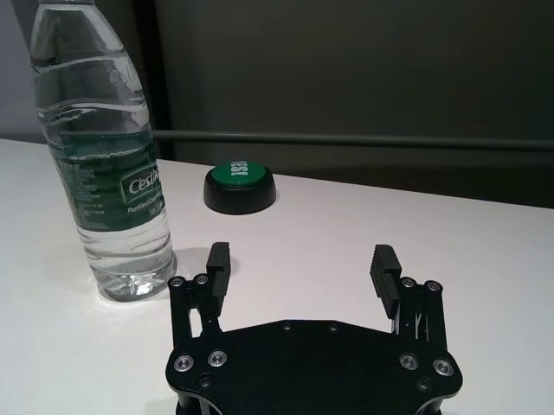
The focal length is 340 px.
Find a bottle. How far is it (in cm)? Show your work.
Pixel: (89, 95)
Endpoints: (54, 159), (150, 132)
Span in the image = sqrt((150 - 54)^2 + (159 - 132)^2) = 100 px
Real span ≈ 6.0 cm
Depth = focal length * real span / span in the image = 340 * 6.0 / 100 = 20.4 cm
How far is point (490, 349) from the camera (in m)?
0.233
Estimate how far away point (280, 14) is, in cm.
78.9
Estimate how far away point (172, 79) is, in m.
0.923
